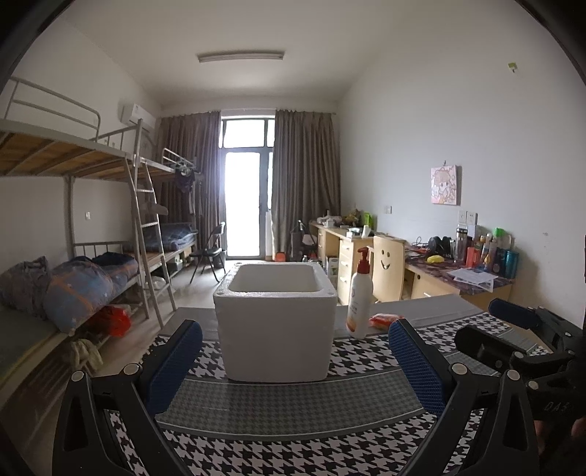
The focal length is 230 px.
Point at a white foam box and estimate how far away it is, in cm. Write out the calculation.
Pixel: (275, 322)
Edges: (217, 321), (334, 323)
Size in the image = √((334 - 217)² + (323 - 321)²) = 117 px
Actual size ≈ 16.2 cm
Distance from the camera = focal length · actual size / size in the image = 230 · 16.2 / 117 = 31.8 cm
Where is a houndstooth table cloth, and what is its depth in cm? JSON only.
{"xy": [293, 439], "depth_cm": 21.4}
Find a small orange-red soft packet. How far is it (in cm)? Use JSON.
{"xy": [383, 320], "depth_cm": 48.4}
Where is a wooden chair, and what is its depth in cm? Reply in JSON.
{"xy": [386, 267], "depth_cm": 127.4}
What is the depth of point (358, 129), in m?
2.79
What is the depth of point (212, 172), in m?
3.41
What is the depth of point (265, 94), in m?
3.21
